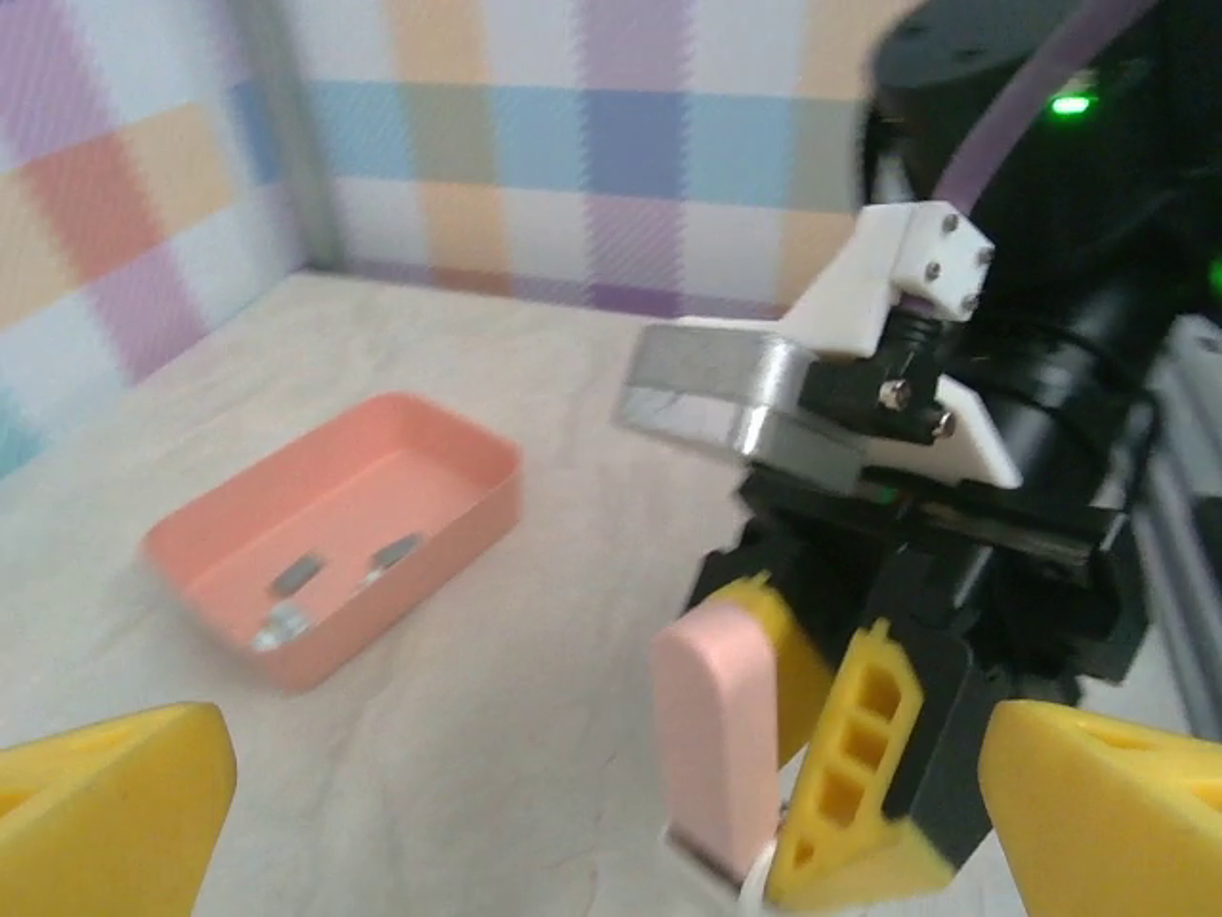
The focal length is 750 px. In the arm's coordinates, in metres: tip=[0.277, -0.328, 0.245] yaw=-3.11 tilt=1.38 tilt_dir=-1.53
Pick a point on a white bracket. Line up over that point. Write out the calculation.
White bracket: pixel (917, 287)
Going straight down, the gripper lands: below the picture
Offset right in the picture ≈ 0.057 m
Offset up in the picture ≈ 0.068 m
Picture right, in the arm's axes = (cos(yaw), sin(yaw)) = (cos(-3.11), sin(-3.11)) = (-1.000, -0.032)
Picture up, in the arm's axes = (-sin(yaw), cos(yaw)) = (0.032, -1.000)
Move = offset right × picture right + offset up × picture up = 0.057 × (-1.000, -0.032) + 0.068 × (0.032, -1.000) = (-0.055, -0.070) m
New position = tip + move = (0.277, -0.328) + (-0.055, -0.070) = (0.222, -0.398) m
Distance to move = √((-0.055)² + (-0.070)²) = 0.089 m
Lined up to begin with (within 0.02 m)? 0.089 ≥ 0.02, so no
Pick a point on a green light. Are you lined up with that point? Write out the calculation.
Green light: pixel (1070, 102)
Going straight down, the gripper lands: below the picture
Offset right in the picture ≈ 0.100 m
Offset up in the picture ≈ 0.112 m
Picture right, in the arm's axes = (cos(yaw), sin(yaw)) = (cos(-3.11), sin(-3.11)) = (-1.000, -0.032)
Picture up, in the arm's axes = (-sin(yaw), cos(yaw)) = (0.032, -1.000)
Move = offset right × picture right + offset up × picture up = 0.100 × (-1.000, -0.032) + 0.112 × (0.032, -1.000) = (-0.096, -0.115) m
New position = tip + move = (0.277, -0.328) + (-0.096, -0.115) = (0.181, -0.443) m
Distance to move = √((-0.096)² + (-0.115)²) = 0.150 m
Lined up (within 0.02 m)? 0.150 ≥ 0.02, so no
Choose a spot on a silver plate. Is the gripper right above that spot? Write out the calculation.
Silver plate: pixel (716, 392)
Going straight down, the gripper lands: below the picture
Offset right in the picture ≈ 0.022 m
Offset up in the picture ≈ 0.067 m
Picture right, in the arm's axes = (cos(yaw), sin(yaw)) = (cos(-3.11), sin(-3.11)) = (-1.000, -0.032)
Picture up, in the arm's axes = (-sin(yaw), cos(yaw)) = (0.032, -1.000)
Move = offset right × picture right + offset up × picture up = 0.022 × (-1.000, -0.032) + 0.067 × (0.032, -1.000) = (-0.020, -0.068) m
New position = tip + move = (0.277, -0.328) + (-0.020, -0.068) = (0.257, -0.396) m
Distance to move = √((-0.020)² + (-0.068)²) = 0.071 m
Lined up (within 0.02 m)? 0.071 ≥ 0.02, so no
